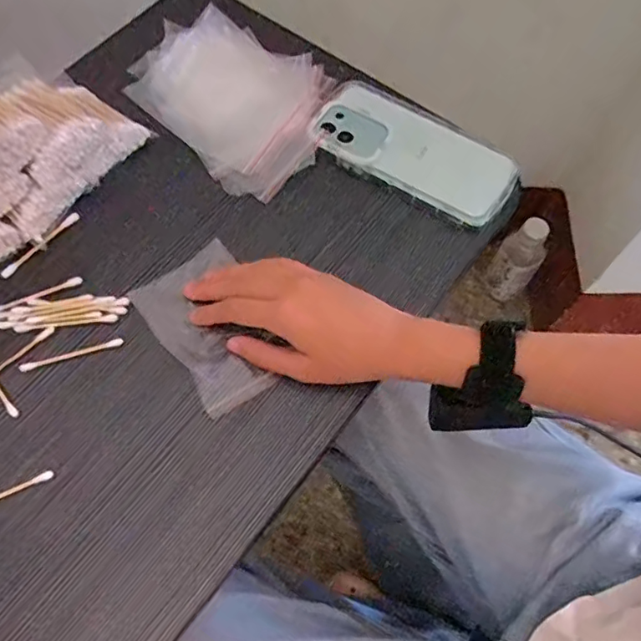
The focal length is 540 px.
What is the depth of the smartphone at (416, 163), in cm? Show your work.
Edges: (322, 108), (506, 201)
Actual size parallel to the image plane: about 16.8 cm
Size in the image = sqrt((506 - 322)^2 + (201 - 108)^2) = 206 px
Depth = focal length * actual size / size in the image = 540 * 16.8 / 206 = 44.0 cm
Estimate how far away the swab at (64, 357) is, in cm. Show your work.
Edges: (18, 369), (123, 341)
Actual size parallel to the image plane: about 7.6 cm
Size in the image = sqrt((123 - 18)^2 + (369 - 341)^2) = 109 px
Depth = focal length * actual size / size in the image = 540 * 7.6 / 109 = 37.7 cm
